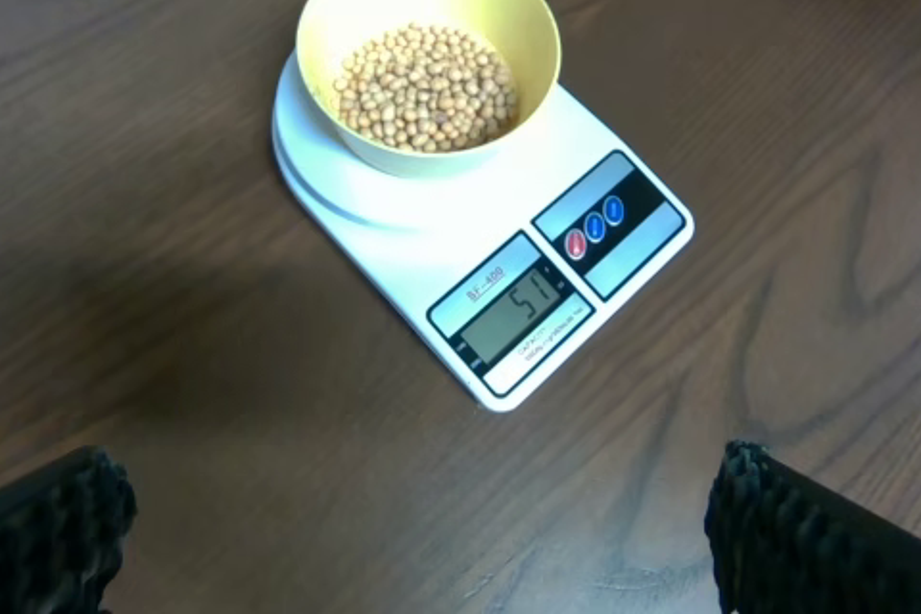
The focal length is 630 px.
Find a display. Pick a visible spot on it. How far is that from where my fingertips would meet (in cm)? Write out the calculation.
Where the fingertips would meet: pixel (419, 490), depth ≈ 9.5 cm
Display: pixel (524, 304), depth ≈ 30.5 cm
Ahead = object depth − fingertip depth = 30.5 − 9.5 = 21.0 cm
Right of the fingertips ≈ 4.9 cm
Down from the fingertips ≈ -1.7 cm
Straight-line distance = √(ahead² + right² + down²) = √(21.0² + 4.9² + (-1.7)²) = 21.6 cm
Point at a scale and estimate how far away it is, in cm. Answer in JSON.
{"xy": [507, 252], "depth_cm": 31.0}
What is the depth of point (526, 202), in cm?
31.9
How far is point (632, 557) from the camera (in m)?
0.28
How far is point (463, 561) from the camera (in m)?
0.28
